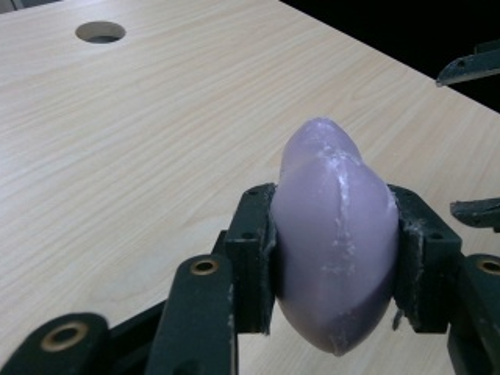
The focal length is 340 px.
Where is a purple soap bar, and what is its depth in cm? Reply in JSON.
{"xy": [335, 214], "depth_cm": 7.3}
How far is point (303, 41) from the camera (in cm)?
46.5
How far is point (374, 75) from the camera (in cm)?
43.6
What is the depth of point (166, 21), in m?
0.435
